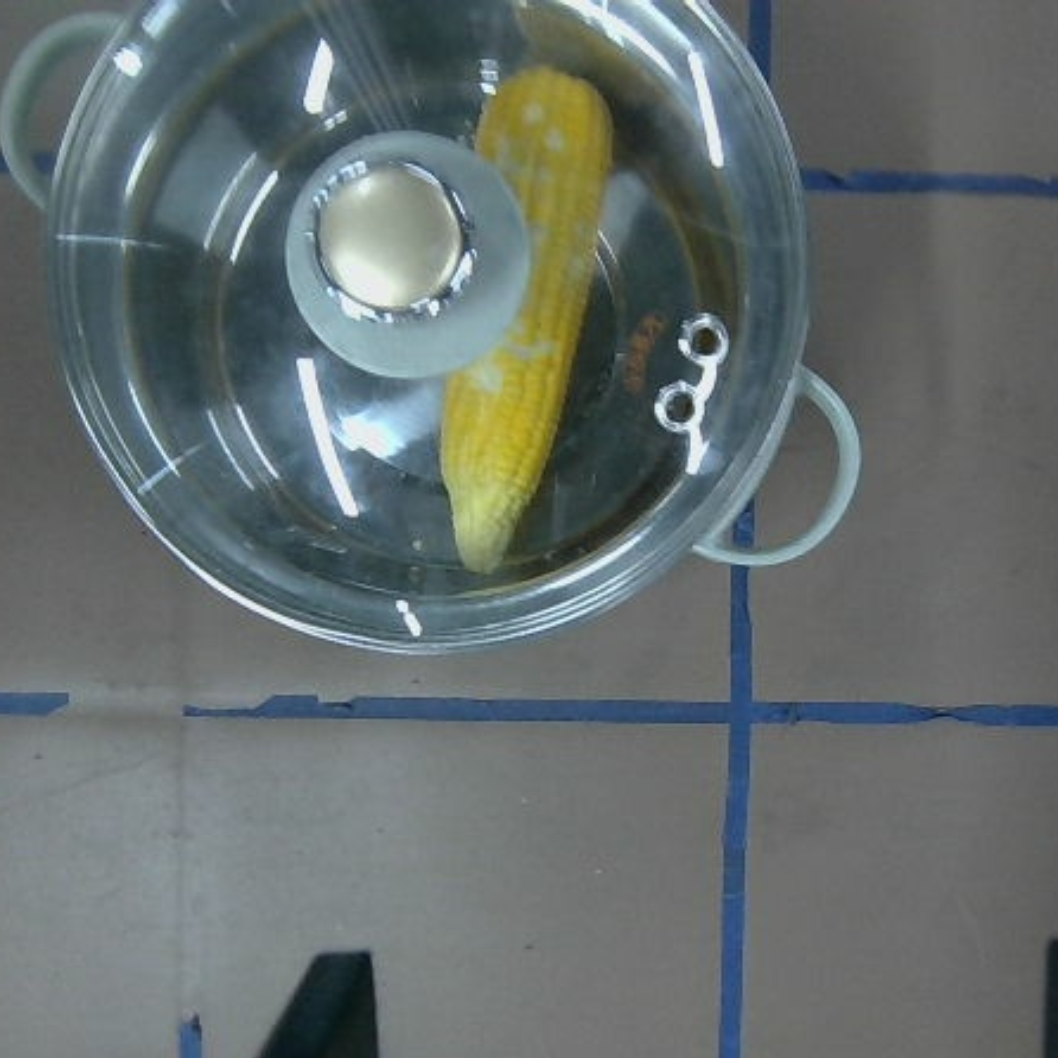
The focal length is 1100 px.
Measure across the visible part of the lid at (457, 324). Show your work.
True size ≈ 23.7 cm
Opposite edges: (58, 324), (805, 324)
Apparent size = 805 − 58 = 747 px
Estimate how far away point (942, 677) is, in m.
0.498
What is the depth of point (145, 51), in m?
0.344
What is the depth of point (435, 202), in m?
0.291
